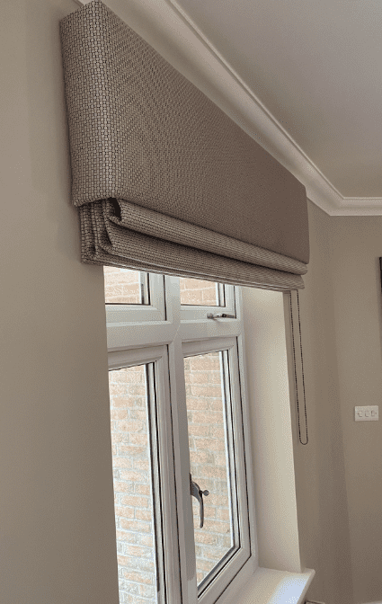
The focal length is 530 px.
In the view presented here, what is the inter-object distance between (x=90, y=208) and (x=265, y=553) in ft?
6.30

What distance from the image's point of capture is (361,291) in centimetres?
355

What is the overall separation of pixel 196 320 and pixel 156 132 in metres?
0.89

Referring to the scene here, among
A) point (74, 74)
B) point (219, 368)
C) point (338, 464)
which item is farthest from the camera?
point (338, 464)

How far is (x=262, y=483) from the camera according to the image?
93.3 inches

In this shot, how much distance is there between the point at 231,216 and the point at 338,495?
2.36 meters

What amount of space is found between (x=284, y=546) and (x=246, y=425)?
0.55 meters

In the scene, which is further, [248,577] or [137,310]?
[248,577]

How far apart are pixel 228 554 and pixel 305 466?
0.62 m

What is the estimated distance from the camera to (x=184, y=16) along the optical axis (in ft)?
4.29

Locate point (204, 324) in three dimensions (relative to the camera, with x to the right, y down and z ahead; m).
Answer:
(0.05, 0.08, 1.94)

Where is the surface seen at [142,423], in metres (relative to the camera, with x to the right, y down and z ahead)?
(-0.14, 0.36, 1.57)

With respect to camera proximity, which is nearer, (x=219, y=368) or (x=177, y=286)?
(x=177, y=286)

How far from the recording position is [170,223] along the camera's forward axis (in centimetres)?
114

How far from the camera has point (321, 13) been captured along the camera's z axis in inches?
53.2

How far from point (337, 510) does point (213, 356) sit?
1.64 metres

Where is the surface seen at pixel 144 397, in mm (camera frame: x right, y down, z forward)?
(-139, 285, 1592)

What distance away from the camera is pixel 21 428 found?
843mm

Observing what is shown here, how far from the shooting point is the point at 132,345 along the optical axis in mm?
1406

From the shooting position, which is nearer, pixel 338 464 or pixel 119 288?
pixel 119 288

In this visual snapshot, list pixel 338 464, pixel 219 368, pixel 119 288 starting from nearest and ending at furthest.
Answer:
pixel 119 288 → pixel 219 368 → pixel 338 464

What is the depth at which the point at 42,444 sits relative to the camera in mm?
884

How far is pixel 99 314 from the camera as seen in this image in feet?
3.47
